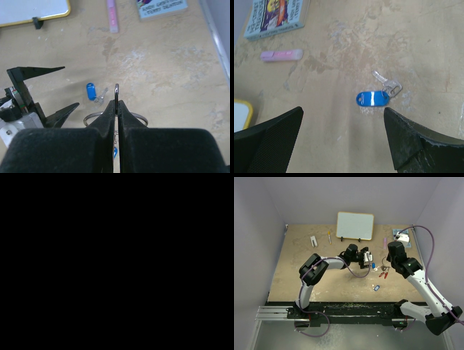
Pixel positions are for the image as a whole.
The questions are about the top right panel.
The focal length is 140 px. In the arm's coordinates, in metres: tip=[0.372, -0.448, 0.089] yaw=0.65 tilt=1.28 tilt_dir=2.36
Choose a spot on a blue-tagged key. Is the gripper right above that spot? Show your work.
Blue-tagged key: at (372, 99)
Where the gripper would land: (362, 121)
Error right in the image ~ 0.017 m
Error up in the image ~ 0.030 m
Image right, in the arm's axes = (cos(yaw), sin(yaw)) = (cos(0.65), sin(0.65)) = (0.796, 0.605)
Image up, in the arm's axes = (-sin(yaw), cos(yaw)) = (-0.605, 0.796)
Move = error right * image right + error up * image up = 0.017 * (0.796, 0.605) + 0.030 * (-0.605, 0.796) = (-0.005, 0.034) m
New position = tip + move = (0.372, -0.448) + (-0.005, 0.034) = (0.367, -0.414) m
Distance to move = sqrt((-0.005)**2 + 0.034**2) = 0.034 m
Lined up (within 0.02 m)? 0.034 >= 0.02, so no
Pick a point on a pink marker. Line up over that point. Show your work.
Pink marker: at (281, 55)
Where the gripper would land: (362, 121)
Error right in the image ~ -0.170 m
Error up in the image ~ 0.150 m
Image right, in the arm's axes = (cos(yaw), sin(yaw)) = (cos(0.65), sin(0.65)) = (0.796, 0.605)
Image up, in the arm's axes = (-sin(yaw), cos(yaw)) = (-0.605, 0.796)
Move = error right * image right + error up * image up = -0.170 * (0.796, 0.605) + 0.150 * (-0.605, 0.796) = (-0.226, 0.017) m
New position = tip + move = (0.372, -0.448) + (-0.226, 0.017) = (0.146, -0.431) m
Distance to move = sqrt((-0.226)**2 + 0.017**2) = 0.227 m
Lined up before the move (within 0.02 m)? 0.227 >= 0.02, so no
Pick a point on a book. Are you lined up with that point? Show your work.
Book: at (275, 16)
Where the gripper would land: (362, 121)
Error right in the image ~ -0.213 m
Error up in the image ~ 0.276 m
Image right, in the arm's axes = (cos(yaw), sin(yaw)) = (cos(0.65), sin(0.65)) = (0.796, 0.605)
Image up, in the arm's axes = (-sin(yaw), cos(yaw)) = (-0.605, 0.796)
Move = error right * image right + error up * image up = -0.213 * (0.796, 0.605) + 0.276 * (-0.605, 0.796) = (-0.337, 0.091) m
New position = tip + move = (0.372, -0.448) + (-0.337, 0.091) = (0.035, -0.357) m
Distance to move = sqrt((-0.337)**2 + 0.091**2) = 0.349 m
Lined up (within 0.02 m)? 0.349 >= 0.02, so no
